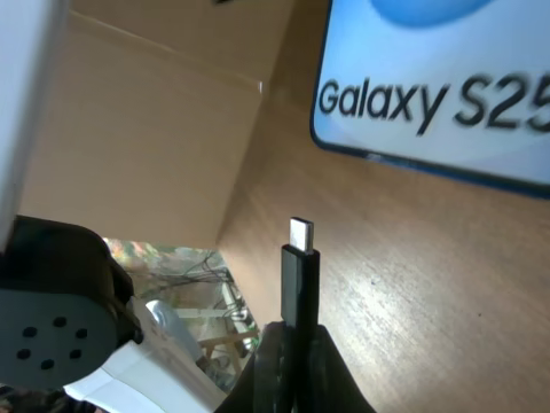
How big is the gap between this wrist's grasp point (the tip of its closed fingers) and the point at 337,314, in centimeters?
41.2

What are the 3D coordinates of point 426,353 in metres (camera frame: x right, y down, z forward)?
(0.152, 0.148, 0.360)

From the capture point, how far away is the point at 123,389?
264mm

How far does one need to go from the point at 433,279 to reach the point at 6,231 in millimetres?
348

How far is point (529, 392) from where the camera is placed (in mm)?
275

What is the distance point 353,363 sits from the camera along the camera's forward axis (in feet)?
1.47

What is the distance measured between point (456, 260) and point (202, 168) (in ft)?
1.90

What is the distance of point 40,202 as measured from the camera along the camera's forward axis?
0.72m

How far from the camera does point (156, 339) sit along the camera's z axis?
27.9 centimetres

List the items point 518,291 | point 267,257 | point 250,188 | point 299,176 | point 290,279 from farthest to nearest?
1. point 250,188
2. point 267,257
3. point 299,176
4. point 518,291
5. point 290,279

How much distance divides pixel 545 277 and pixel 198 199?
2.227ft

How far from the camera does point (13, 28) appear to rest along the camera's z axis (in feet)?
0.56

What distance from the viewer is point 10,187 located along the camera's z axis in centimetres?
19.6

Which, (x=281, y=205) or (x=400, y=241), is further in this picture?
(x=281, y=205)

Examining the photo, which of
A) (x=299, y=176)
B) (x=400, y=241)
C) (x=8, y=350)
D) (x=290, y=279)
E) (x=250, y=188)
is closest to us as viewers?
(x=290, y=279)

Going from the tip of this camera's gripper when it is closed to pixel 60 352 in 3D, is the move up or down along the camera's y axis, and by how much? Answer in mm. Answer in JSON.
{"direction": "down", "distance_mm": 47}

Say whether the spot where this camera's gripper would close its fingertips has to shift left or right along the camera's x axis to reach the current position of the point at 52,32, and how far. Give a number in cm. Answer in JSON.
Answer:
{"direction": "left", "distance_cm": 11.1}

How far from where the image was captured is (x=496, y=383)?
29.7cm

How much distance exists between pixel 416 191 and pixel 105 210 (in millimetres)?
618

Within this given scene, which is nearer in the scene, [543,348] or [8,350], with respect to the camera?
[8,350]

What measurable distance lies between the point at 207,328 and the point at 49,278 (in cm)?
260.1

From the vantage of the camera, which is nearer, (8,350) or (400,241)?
(8,350)

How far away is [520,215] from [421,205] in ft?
0.35

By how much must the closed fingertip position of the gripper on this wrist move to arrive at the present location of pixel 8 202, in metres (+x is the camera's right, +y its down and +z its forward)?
(-0.142, -0.037, 0.104)

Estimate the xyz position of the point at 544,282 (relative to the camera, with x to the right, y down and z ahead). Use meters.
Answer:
(0.214, 0.061, 0.277)

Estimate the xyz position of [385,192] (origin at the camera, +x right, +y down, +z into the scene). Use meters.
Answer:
(0.135, -0.017, 0.444)

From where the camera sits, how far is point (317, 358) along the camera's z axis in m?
0.07
